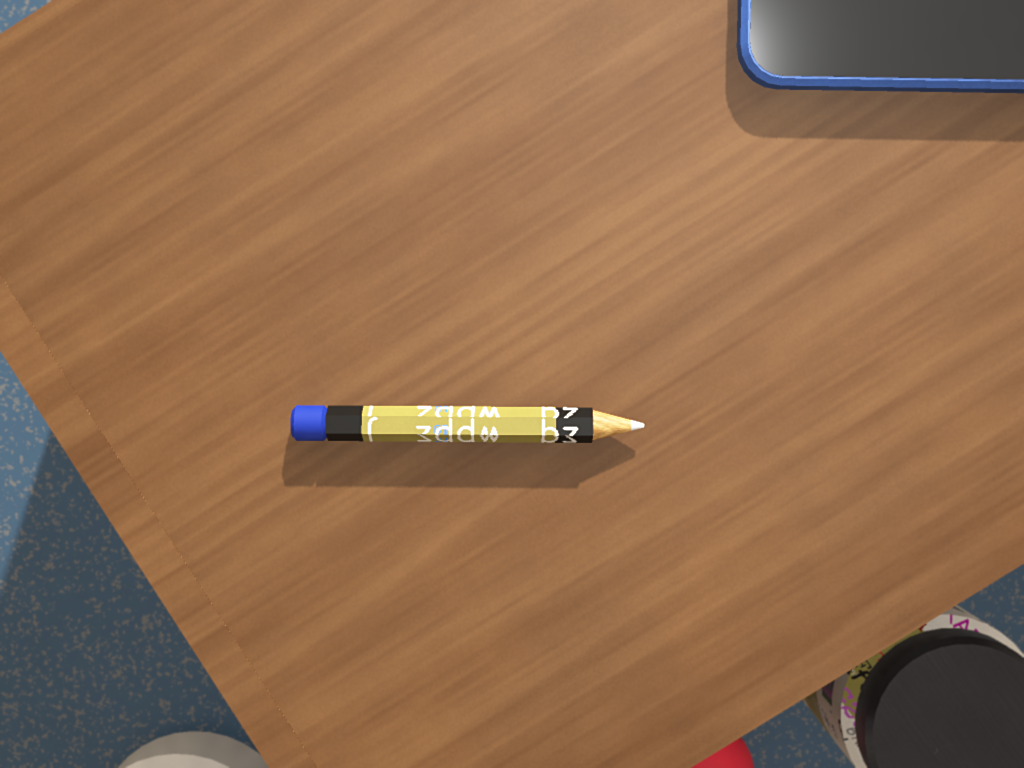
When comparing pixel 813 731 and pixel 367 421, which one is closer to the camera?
pixel 367 421

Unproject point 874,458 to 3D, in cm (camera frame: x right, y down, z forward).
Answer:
(9.2, 1.9, 30.7)

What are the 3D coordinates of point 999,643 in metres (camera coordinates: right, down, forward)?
(0.154, 0.082, 0.383)

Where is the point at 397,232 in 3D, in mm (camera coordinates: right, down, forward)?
(-29, -38, 304)

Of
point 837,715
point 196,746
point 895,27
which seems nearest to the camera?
point 895,27

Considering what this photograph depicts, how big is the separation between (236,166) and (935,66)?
174 millimetres

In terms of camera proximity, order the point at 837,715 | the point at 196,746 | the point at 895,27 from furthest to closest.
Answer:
the point at 196,746
the point at 837,715
the point at 895,27

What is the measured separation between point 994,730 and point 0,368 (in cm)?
40.1

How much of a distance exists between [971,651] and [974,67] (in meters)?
0.186

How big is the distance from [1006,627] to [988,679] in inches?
5.45

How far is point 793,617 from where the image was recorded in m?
0.309

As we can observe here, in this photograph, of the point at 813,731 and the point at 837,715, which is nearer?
the point at 837,715

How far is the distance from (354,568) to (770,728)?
0.269m

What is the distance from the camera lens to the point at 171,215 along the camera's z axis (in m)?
0.304

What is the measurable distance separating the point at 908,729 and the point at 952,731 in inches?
0.55

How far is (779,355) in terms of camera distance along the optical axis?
0.306m

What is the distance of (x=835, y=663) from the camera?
1.014 ft

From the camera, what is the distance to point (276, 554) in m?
0.308

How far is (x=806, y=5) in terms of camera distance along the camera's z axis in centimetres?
29.3

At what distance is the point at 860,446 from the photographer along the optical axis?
307mm

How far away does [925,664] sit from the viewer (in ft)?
1.252

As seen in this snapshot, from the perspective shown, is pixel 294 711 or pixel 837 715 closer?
pixel 294 711

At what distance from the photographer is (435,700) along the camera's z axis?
1.016 ft
